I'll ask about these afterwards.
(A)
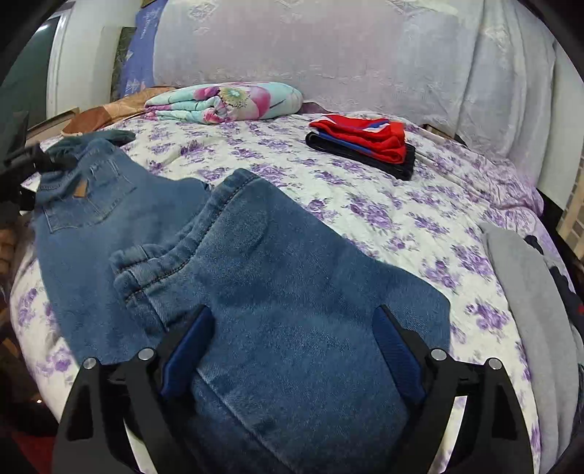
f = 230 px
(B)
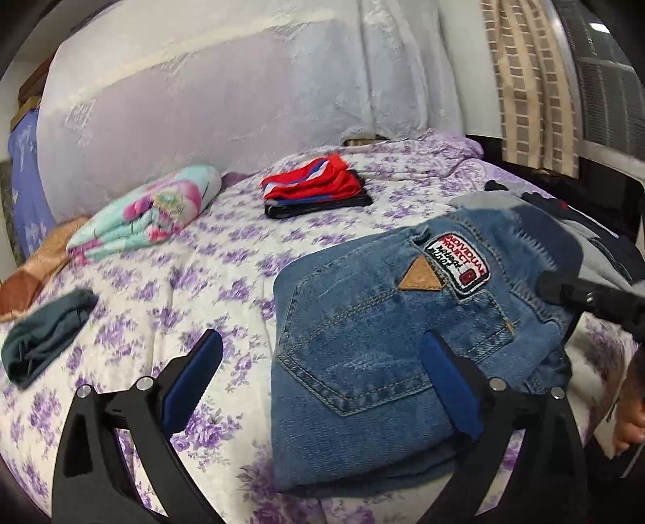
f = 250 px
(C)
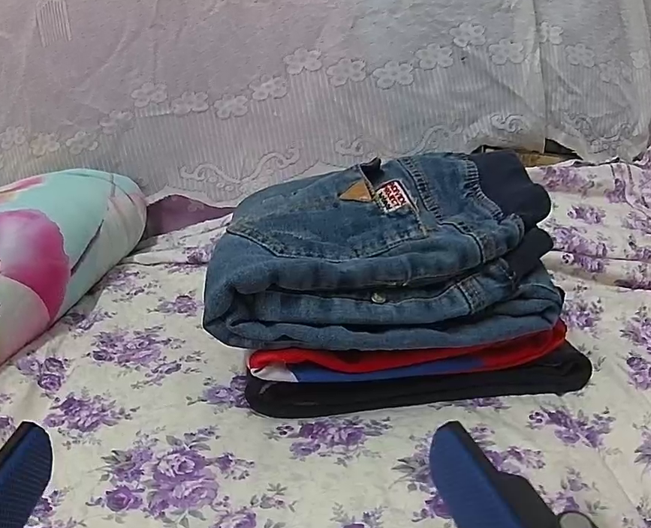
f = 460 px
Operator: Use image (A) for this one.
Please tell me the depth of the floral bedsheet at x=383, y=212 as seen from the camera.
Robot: 0.276 m
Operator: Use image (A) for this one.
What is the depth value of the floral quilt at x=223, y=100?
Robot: 0.466 m
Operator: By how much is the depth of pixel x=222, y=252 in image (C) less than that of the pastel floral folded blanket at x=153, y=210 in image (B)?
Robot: 0.168 m
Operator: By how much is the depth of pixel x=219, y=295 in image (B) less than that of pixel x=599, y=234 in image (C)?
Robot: 0.188 m
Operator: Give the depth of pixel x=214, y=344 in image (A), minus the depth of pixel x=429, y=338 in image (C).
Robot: -0.170 m
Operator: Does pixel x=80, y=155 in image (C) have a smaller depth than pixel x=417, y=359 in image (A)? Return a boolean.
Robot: false
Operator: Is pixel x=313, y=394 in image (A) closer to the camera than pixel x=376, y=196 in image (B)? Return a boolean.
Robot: true
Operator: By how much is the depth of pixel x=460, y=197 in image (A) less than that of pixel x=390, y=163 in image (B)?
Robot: 0.320 m
